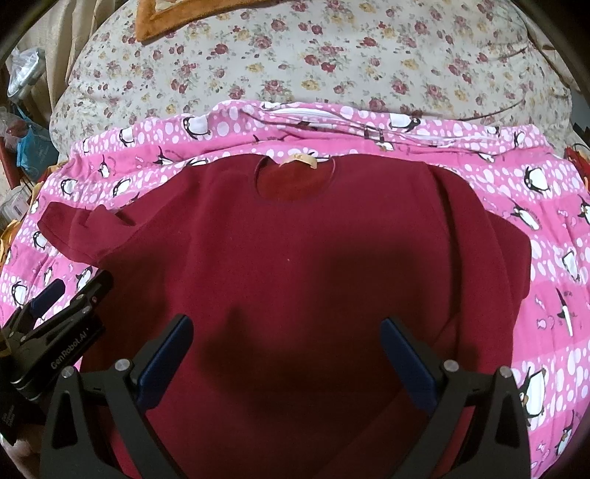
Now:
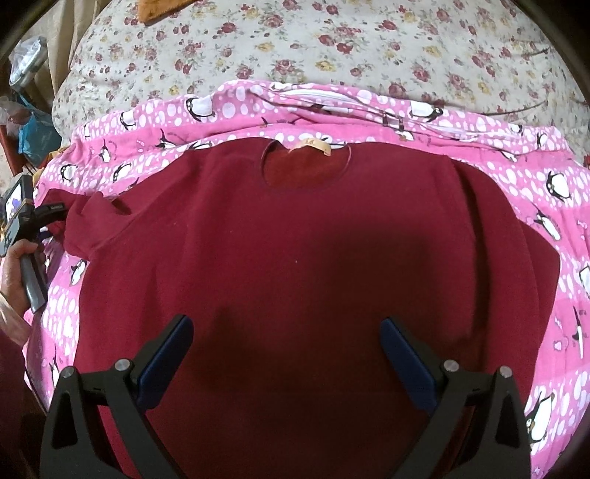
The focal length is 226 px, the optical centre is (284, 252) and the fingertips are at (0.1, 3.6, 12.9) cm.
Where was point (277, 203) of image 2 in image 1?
[270, 212]
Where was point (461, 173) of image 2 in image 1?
[437, 178]
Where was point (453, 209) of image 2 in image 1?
[429, 211]
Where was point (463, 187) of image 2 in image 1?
[438, 191]
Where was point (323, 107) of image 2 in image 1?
[310, 123]
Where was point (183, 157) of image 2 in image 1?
[182, 173]
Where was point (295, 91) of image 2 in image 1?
[283, 110]
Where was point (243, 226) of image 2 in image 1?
[241, 233]
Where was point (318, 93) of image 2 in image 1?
[304, 111]
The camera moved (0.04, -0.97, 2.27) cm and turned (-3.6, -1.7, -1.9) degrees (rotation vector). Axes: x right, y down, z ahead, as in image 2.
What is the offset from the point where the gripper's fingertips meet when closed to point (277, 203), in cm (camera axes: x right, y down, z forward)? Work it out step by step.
Match in image 1: (270, 212)
Lens distortion: small
Corrected for the turn = (270, 212) rotated by (3.6, 1.7, 1.9) degrees = (278, 197)
Disparity in y = 197 - 203 = -6 px, too small to triangulate
Estimated depth ≈ 18.1 cm
Right of the camera = (x - centre x) × depth / focal length = (277 - 284) × 18.1 / 226 = -0.6 cm
Down from the camera = (y - centre y) × depth / focal length = (203 - 252) × 18.1 / 226 = -3.9 cm
Offset = (right, down, depth) - fingertips = (-0.6, -3.9, 18.1) - (0.1, 3.6, 12.9) = (-0.7, -7.5, 5.2) cm
Would the fingertips close on that exact spot? no
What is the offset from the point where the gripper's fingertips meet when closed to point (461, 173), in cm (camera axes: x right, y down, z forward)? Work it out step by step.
Match in image 1: (437, 178)
Lens distortion: too large to triangulate
Estimated depth ≈ 15.8 cm
Right of the camera ≈ 17.0 cm
Down from the camera ≈ -7.5 cm
Offset = (right, down, depth) - fingertips = (17.0, -7.5, 15.8) - (0.1, 3.6, 12.9) = (16.9, -11.1, 2.9) cm
Would the fingertips close on that exact spot? no
